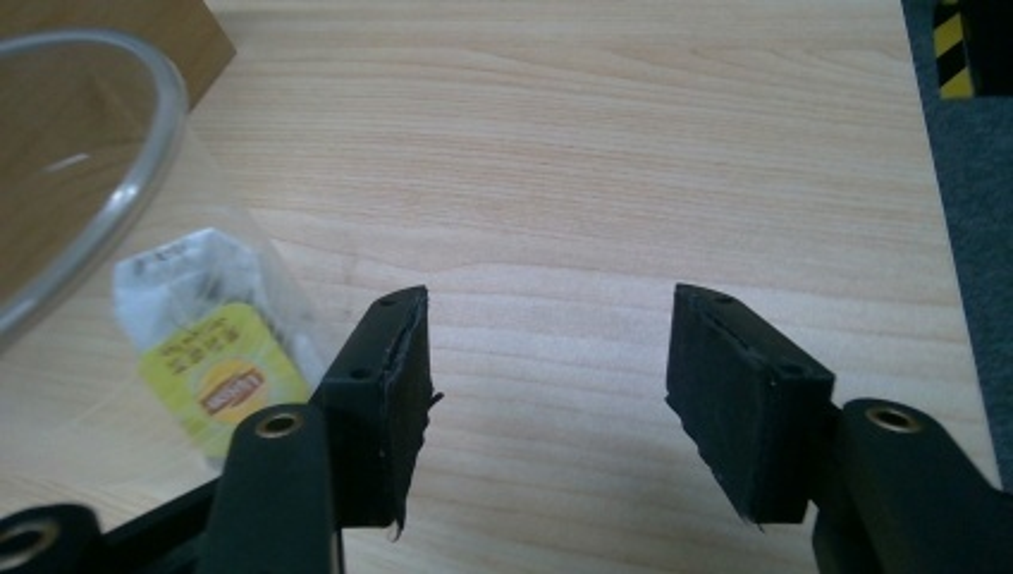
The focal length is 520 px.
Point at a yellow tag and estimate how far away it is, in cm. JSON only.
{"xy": [220, 371], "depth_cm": 12.3}
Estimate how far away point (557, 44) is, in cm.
21.5
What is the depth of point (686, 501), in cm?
11.9
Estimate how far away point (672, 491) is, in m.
0.120
